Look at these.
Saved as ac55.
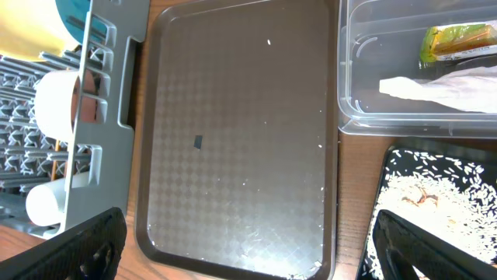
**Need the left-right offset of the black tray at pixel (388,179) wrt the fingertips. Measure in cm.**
Estimate: 16.2cm right.

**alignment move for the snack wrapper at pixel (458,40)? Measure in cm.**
Move the gripper 21.4cm right and 5.6cm up.

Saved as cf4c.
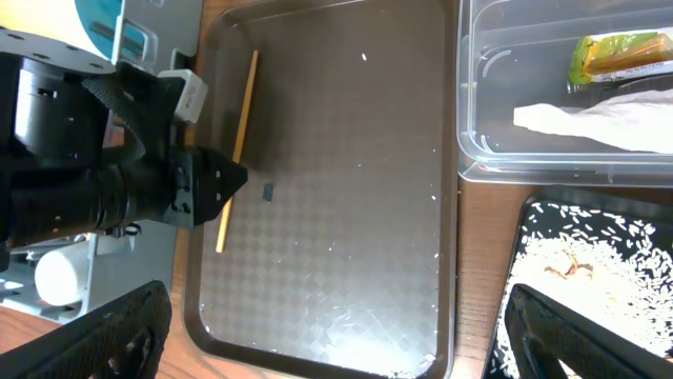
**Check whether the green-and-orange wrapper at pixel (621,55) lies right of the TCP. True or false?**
True

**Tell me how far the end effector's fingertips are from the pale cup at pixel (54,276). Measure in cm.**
Estimated at 38.3cm.

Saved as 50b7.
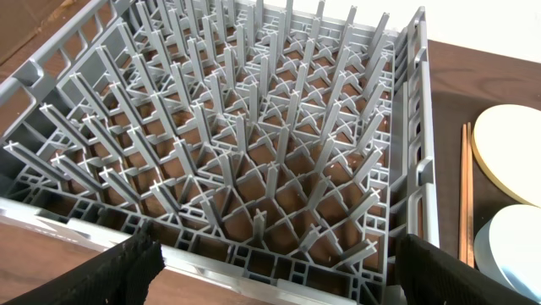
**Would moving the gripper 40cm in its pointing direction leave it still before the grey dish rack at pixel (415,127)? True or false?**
False

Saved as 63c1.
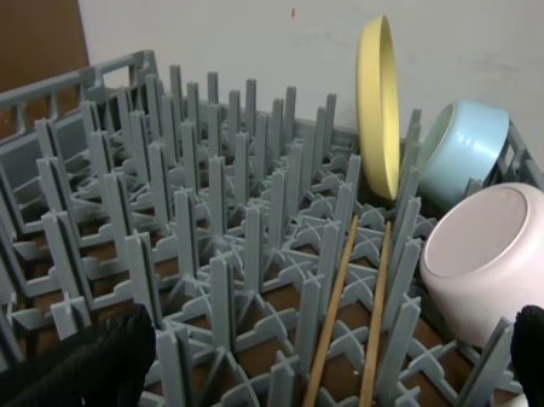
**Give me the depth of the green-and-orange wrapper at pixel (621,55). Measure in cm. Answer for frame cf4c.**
I'd estimate 25.3cm.

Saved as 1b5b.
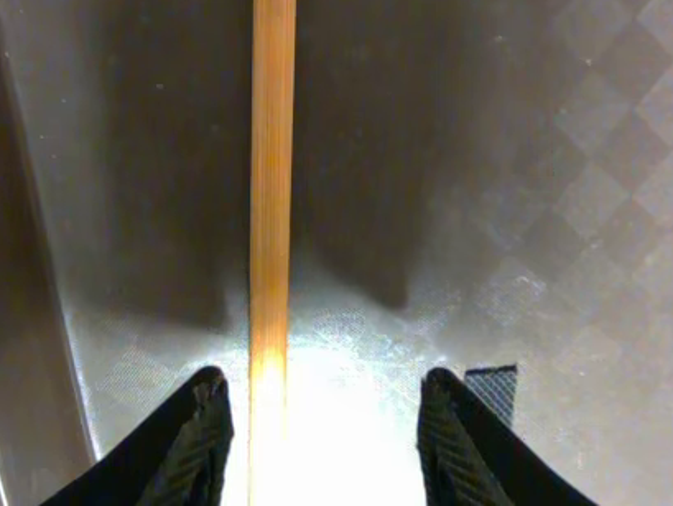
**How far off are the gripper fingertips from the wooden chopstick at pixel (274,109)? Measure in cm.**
Distance is 5.3cm.

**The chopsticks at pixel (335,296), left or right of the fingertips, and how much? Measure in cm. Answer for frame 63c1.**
0.6cm right to line up with the chopsticks at pixel (335,296).

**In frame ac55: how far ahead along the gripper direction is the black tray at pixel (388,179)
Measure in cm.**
17.2cm ahead.

